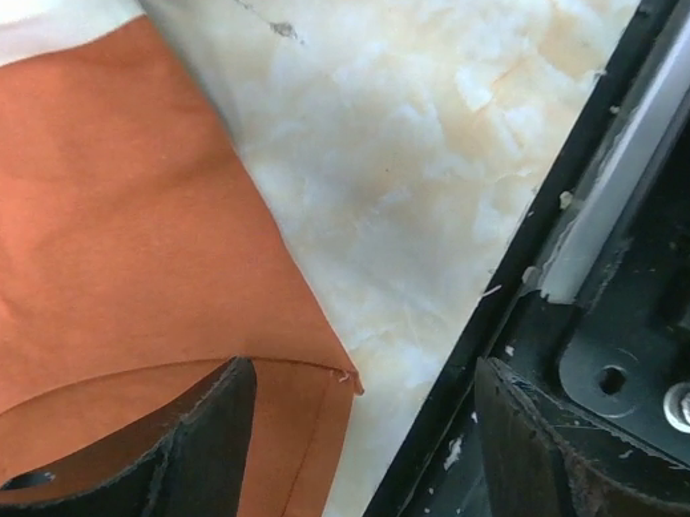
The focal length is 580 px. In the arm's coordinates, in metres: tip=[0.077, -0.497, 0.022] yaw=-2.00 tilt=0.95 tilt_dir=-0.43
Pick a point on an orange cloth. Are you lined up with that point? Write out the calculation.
Orange cloth: at (41, 266)
Going straight down, the gripper lands at: (363, 372)
Offset right in the image ≈ -0.089 m
Offset up in the image ≈ 0.029 m
Image right, in the arm's axes = (cos(yaw), sin(yaw)) = (cos(-2.00), sin(-2.00)) = (-0.416, -0.909)
Image up, in the arm's axes = (-sin(yaw), cos(yaw)) = (0.909, -0.416)
Move = offset right × image right + offset up × image up = -0.089 × (-0.416, -0.909) + 0.029 × (0.909, -0.416) = (0.063, 0.069) m
Target = tip + move = (0.077, -0.497) + (0.063, 0.069) = (0.140, -0.428) m
Distance to move = √(0.063² + 0.069²) = 0.093 m
Lined up (within 0.02 m)? 0.093 ≥ 0.02, so no
